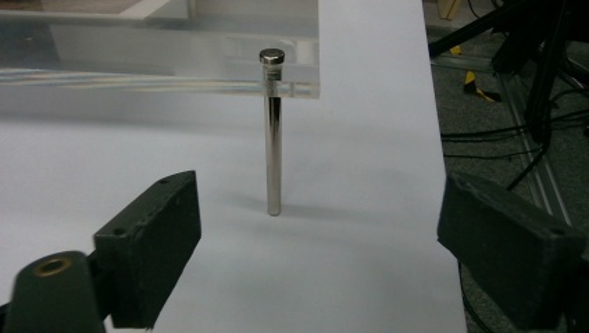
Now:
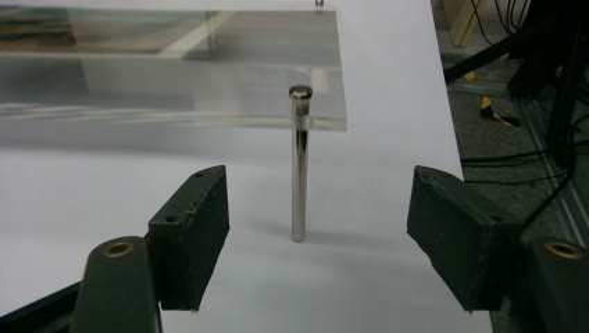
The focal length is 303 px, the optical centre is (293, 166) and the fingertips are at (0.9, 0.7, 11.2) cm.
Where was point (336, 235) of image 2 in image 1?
[314, 208]
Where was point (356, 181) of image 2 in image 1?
[335, 153]
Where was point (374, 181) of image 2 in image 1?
[354, 153]
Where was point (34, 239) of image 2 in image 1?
out of view
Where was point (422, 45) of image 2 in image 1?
[408, 14]
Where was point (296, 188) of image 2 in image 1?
[270, 160]
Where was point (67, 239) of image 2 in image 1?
[28, 216]
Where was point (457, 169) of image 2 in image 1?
[438, 144]
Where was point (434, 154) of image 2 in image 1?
[415, 128]
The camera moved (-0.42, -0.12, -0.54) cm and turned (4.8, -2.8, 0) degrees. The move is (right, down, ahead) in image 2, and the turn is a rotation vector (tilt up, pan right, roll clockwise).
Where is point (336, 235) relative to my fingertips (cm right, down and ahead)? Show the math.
Match in image 1: (314, 208)
Lens distortion: small
With the camera's turn undone = (314, 208) rotated by (-4.8, 2.8, 0) degrees = (329, 235)
Shift in x = 329 - 336 = -7 px, too small to triangulate
Depth by eye ≈ 14.0 cm
Right of the camera = (x - centre x) × depth / focal length = (336 - 293) × 14.0 / 303 = 2.0 cm
Down from the camera = (y - centre y) × depth / focal length = (235 - 166) × 14.0 / 303 = 3.2 cm
Offset = (right, down, depth) - fingertips = (2.0, 3.2, 14.0) - (0.9, 0.7, 11.2) = (1.1, 2.5, 2.8) cm
Between the fingers? no
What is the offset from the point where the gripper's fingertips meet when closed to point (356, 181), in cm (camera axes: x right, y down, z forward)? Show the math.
Match in image 1: (335, 153)
Lens distortion: small
With the camera's turn undone = (335, 153) rotated by (-4.8, 2.8, 0) degrees = (350, 178)
Shift in x = 350 - 356 = -6 px, too small to triangulate
Depth by eye ≈ 16.0 cm
Right of the camera = (x - centre x) × depth / focal length = (356 - 293) × 16.0 / 303 = 3.3 cm
Down from the camera = (y - centre y) × depth / focal length = (181 - 166) × 16.0 / 303 = 0.8 cm
Offset = (right, down, depth) - fingertips = (3.3, 0.8, 16.0) - (0.9, 0.7, 11.2) = (2.4, 0.1, 4.8) cm
Between the fingers? no
